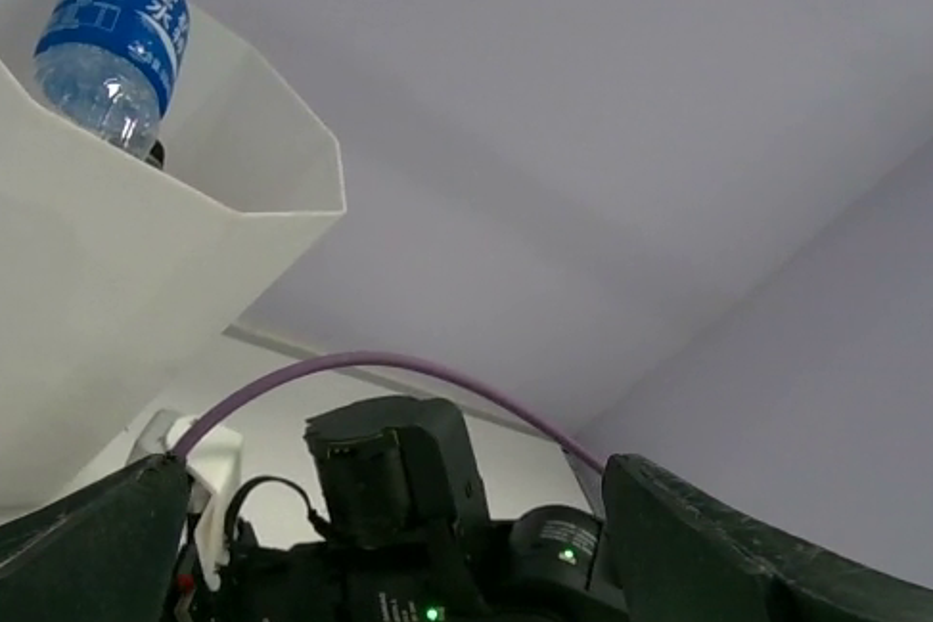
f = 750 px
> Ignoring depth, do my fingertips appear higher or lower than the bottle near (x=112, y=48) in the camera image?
lower
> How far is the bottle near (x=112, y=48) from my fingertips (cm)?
30.3 cm
